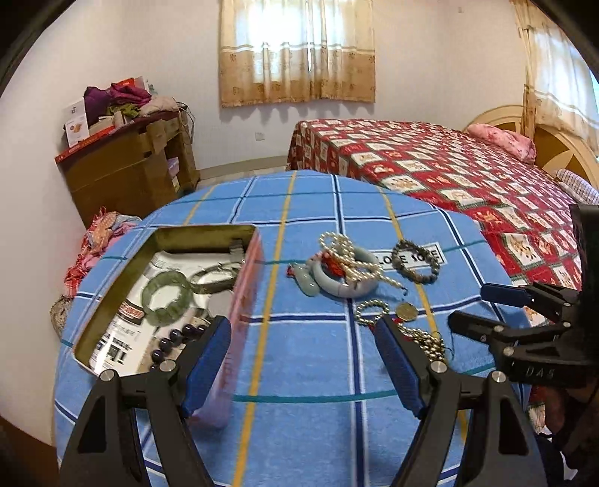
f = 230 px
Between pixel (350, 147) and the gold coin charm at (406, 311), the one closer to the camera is the gold coin charm at (406, 311).
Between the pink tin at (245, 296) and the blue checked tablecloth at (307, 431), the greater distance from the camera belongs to the pink tin.
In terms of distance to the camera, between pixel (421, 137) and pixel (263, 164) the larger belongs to pixel (263, 164).
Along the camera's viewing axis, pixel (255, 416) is 5.4 inches out.
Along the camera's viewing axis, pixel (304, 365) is 6.7 inches out.
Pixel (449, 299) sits 7.9 inches from the camera.
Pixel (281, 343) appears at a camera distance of 7.3 inches.
